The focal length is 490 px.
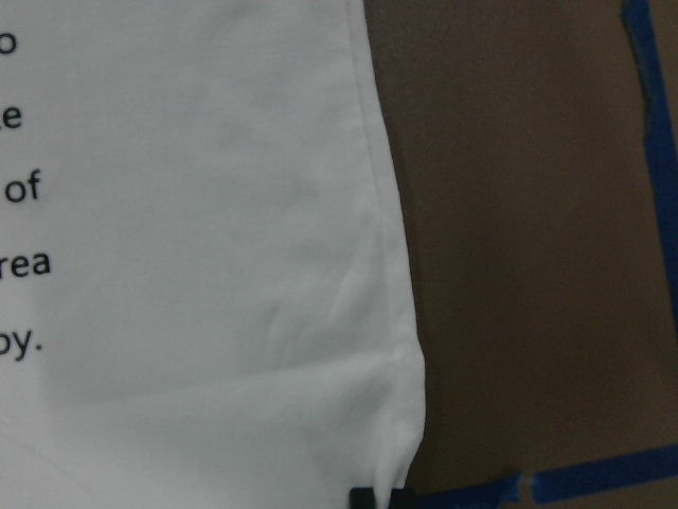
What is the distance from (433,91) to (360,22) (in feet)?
0.100

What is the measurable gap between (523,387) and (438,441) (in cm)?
3.1

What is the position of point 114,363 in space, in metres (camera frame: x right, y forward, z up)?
(-0.068, 0.148, -0.033)

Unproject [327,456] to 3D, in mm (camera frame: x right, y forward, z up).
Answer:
(-4, 149, -62)

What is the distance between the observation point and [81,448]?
148 millimetres

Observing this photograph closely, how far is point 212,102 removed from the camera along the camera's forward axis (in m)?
0.148

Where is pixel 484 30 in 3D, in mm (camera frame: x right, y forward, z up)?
(45, 151, 69)

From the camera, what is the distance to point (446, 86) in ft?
0.495

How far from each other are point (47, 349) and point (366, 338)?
96 mm

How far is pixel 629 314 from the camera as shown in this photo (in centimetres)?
15.2

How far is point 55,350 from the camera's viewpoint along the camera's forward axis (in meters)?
0.147

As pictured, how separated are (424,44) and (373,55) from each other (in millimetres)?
16

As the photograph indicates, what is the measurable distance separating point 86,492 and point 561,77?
7.60 inches

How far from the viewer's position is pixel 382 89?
151 millimetres

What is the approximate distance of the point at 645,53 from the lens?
0.500 ft

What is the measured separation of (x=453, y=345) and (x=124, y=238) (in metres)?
0.105

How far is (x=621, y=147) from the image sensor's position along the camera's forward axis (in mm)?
152

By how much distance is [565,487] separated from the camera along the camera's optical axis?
0.495 feet
